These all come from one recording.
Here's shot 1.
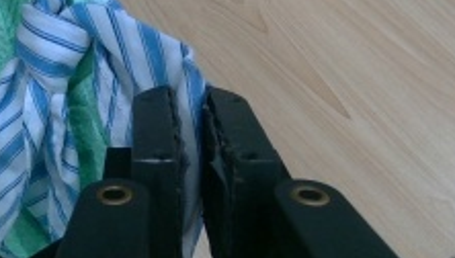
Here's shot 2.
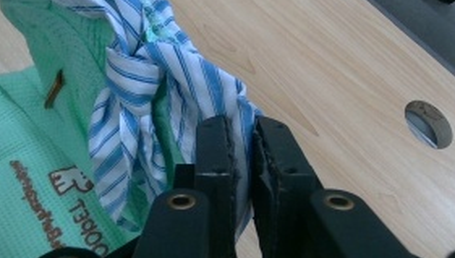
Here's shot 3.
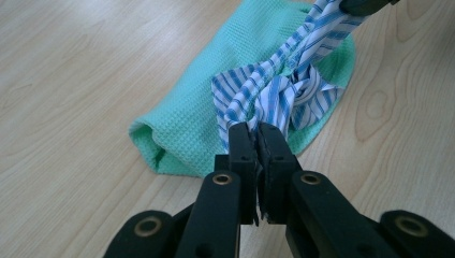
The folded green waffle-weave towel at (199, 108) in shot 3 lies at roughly 16 cm from the camera.
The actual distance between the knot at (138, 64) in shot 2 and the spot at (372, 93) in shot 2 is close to 27 cm.
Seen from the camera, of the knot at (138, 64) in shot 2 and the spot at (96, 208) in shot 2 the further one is the spot at (96, 208) in shot 2.
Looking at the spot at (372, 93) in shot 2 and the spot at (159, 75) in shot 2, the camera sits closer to the spot at (159, 75) in shot 2.
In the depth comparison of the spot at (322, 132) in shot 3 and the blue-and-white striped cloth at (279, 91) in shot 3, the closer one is the blue-and-white striped cloth at (279, 91) in shot 3.
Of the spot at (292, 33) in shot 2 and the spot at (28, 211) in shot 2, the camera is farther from the spot at (292, 33) in shot 2.
